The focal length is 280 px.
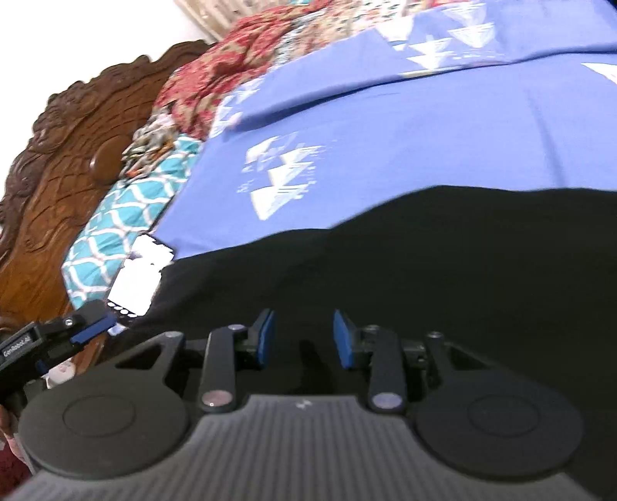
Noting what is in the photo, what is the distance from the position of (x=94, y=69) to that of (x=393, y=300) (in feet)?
4.387

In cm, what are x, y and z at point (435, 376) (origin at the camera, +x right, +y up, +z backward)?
(3.5, -3.3, -6.4)

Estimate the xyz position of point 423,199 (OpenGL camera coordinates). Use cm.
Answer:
(9.1, 3.6, -19.9)

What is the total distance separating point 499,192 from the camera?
17.5 centimetres

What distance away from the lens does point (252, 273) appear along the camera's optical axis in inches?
10.46

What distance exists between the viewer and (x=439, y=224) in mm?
181

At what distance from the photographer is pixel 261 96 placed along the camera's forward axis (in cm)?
61.3

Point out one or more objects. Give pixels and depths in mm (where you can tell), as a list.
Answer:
- teal patterned pillow [127,215]: 654 mm
- lit phone [139,278]: 440 mm
- carved wooden headboard [58,162]
- blue bedsheet [385,127]: 323 mm
- pants [405,278]: 180 mm

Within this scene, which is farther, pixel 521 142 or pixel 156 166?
pixel 156 166

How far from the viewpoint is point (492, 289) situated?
0.458 feet

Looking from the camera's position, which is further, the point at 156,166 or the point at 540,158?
the point at 156,166

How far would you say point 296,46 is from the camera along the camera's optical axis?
57.8 cm

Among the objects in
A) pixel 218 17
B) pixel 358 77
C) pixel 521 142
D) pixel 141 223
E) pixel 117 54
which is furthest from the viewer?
pixel 218 17

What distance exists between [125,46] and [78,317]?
1317 millimetres

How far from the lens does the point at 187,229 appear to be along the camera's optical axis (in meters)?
0.494

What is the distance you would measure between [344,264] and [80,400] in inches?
7.53

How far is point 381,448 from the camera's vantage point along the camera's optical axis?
0.040 metres

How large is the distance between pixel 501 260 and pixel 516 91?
0.233 metres
